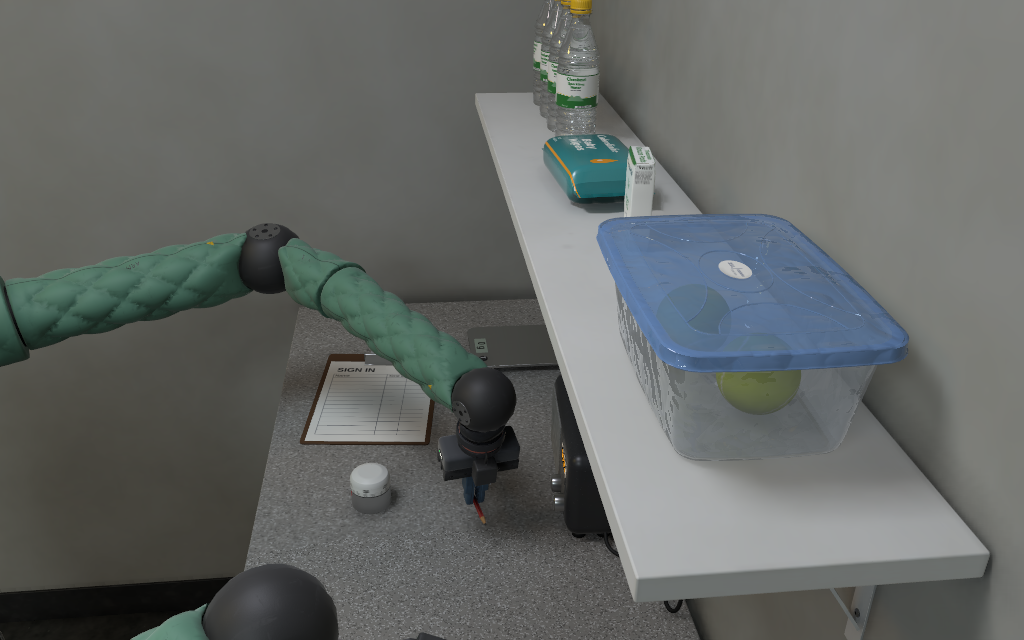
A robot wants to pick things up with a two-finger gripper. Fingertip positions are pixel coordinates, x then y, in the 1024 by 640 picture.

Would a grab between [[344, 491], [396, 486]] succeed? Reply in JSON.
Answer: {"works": true}

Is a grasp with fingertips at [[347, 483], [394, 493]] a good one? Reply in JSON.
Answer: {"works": true}

